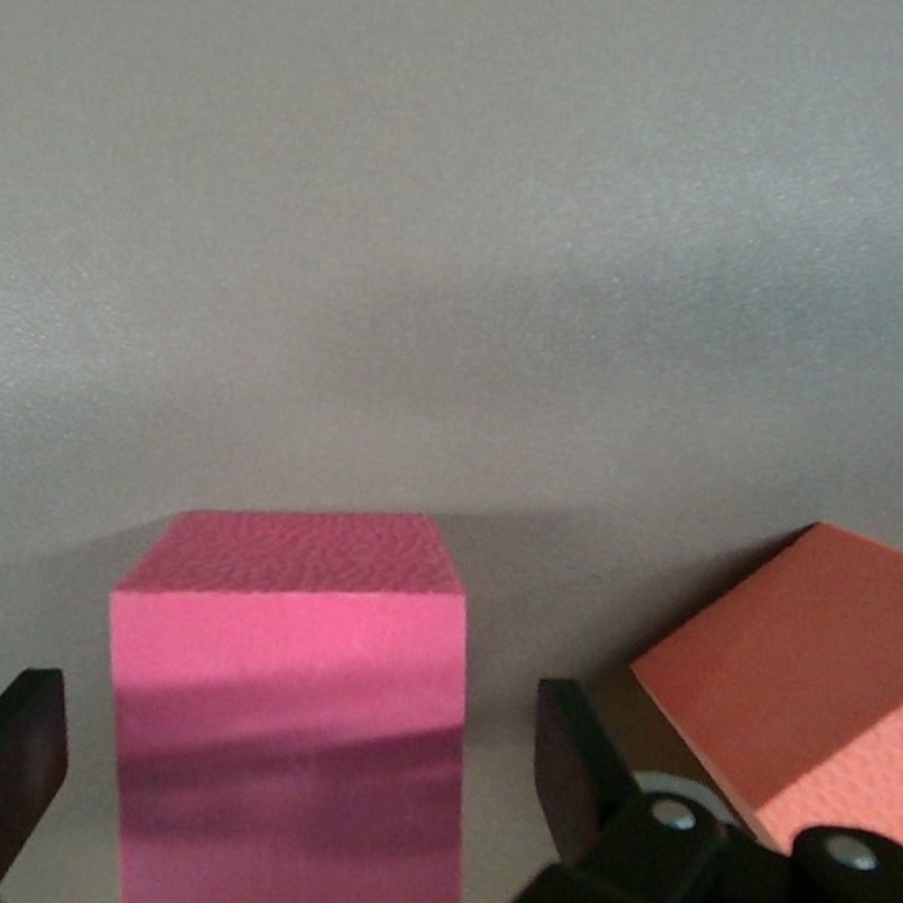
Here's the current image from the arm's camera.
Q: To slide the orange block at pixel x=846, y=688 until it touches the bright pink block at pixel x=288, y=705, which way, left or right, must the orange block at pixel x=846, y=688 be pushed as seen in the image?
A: left
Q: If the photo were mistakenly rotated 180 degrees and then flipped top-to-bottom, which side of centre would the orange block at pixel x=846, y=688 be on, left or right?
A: left
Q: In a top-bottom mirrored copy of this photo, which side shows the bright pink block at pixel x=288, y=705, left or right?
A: left
